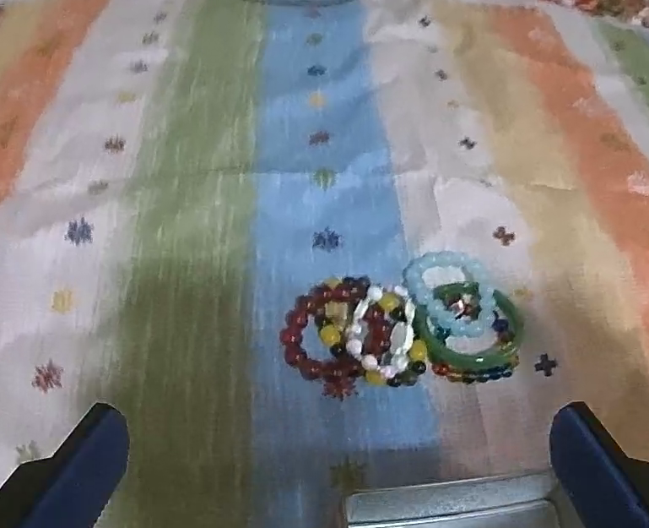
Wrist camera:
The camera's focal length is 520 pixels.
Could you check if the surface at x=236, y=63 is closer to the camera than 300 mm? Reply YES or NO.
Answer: NO
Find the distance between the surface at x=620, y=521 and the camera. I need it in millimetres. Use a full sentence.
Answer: The camera is separated from the surface at x=620, y=521 by 73 mm.
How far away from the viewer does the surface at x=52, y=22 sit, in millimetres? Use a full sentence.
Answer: The depth at the surface at x=52, y=22 is 558 mm.
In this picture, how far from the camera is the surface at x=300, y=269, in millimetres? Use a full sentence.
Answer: The distance from the camera to the surface at x=300, y=269 is 366 mm.
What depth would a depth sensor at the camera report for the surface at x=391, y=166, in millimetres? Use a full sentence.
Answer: The surface at x=391, y=166 sits 432 mm from the camera.
